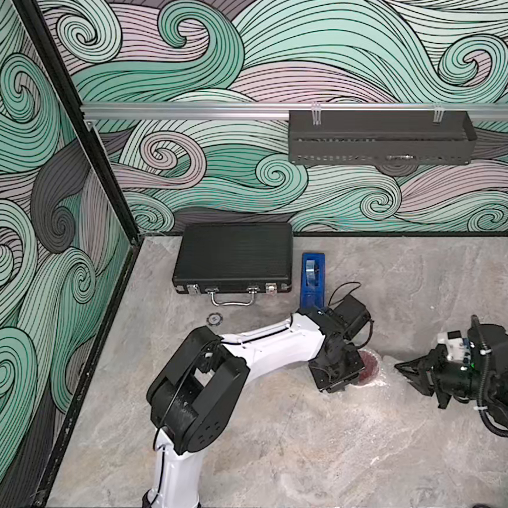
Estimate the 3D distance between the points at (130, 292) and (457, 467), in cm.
87.3
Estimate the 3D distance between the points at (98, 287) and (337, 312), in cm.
69.4
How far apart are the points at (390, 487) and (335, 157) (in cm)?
73.6
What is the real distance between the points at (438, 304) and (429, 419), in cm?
30.3
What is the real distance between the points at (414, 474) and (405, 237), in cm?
65.3
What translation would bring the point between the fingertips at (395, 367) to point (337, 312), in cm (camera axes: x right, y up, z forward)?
-11.2, 11.0, -5.2
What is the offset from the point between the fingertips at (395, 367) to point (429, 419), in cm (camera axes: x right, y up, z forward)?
8.7, -12.7, 7.7
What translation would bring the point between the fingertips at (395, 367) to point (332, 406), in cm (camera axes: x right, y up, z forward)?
-11.7, -10.6, 9.6
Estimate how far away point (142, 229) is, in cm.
127.3
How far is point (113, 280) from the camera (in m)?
1.18
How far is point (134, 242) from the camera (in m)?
1.27
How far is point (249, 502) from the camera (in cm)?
79.6
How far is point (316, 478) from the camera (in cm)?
82.0
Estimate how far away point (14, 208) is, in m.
0.80
